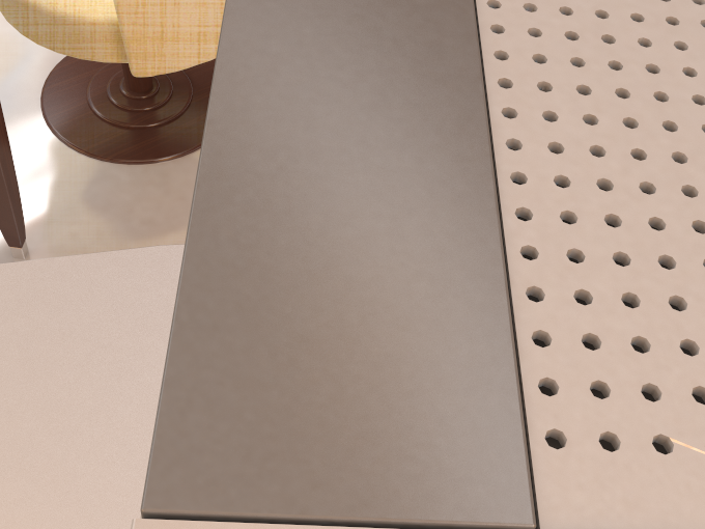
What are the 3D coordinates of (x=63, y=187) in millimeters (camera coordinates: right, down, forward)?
(-660, -178, 2117)

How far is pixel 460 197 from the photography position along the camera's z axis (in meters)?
0.26

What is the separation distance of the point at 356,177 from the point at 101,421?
37 centimetres

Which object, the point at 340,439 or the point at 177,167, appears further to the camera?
the point at 177,167

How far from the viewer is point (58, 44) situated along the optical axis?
1.85m

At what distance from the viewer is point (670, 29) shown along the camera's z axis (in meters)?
0.32

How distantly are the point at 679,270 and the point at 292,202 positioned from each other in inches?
4.3

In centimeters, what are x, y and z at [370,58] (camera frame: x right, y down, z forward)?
(1, -7, 30)

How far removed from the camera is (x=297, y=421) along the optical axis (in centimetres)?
22

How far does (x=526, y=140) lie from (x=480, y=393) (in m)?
0.09

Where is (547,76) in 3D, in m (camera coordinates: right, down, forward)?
(0.07, -0.06, 0.30)

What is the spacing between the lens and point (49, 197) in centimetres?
209

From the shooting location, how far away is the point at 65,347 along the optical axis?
61cm

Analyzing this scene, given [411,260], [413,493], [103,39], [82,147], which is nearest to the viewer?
[413,493]

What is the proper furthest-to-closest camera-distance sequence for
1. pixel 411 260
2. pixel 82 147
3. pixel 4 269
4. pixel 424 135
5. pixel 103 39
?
pixel 82 147, pixel 103 39, pixel 4 269, pixel 424 135, pixel 411 260

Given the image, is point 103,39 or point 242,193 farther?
point 103,39

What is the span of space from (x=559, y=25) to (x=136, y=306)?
0.40 m

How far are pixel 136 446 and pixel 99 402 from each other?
4 centimetres

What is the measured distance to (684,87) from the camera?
0.30 m

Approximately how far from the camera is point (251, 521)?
202 mm

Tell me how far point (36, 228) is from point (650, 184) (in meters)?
1.93

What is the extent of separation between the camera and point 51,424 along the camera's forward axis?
0.58 meters

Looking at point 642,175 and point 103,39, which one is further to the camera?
point 103,39
